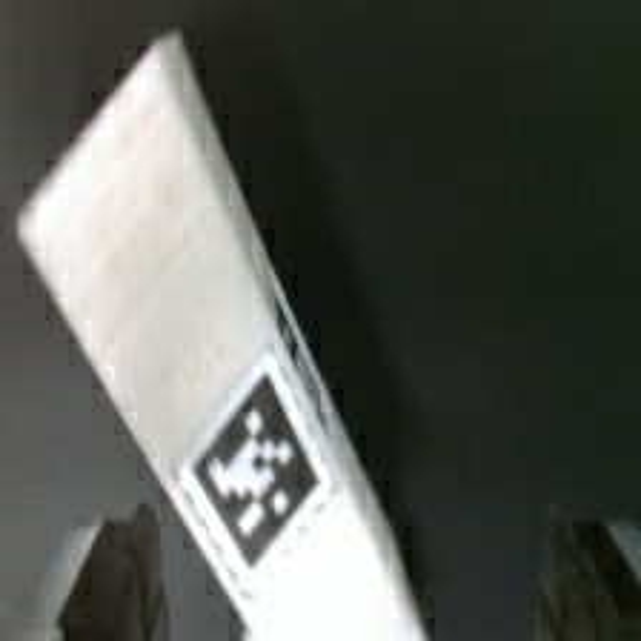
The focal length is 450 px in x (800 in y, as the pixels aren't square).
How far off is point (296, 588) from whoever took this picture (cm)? I'd say 10.5 cm.
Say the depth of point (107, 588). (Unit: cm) Somewhere near 6.9 cm.
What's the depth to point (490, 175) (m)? About 0.125 m.
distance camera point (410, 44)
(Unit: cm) About 11.4 cm.
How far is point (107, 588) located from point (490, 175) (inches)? ~4.2 in
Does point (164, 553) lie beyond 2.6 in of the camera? Yes
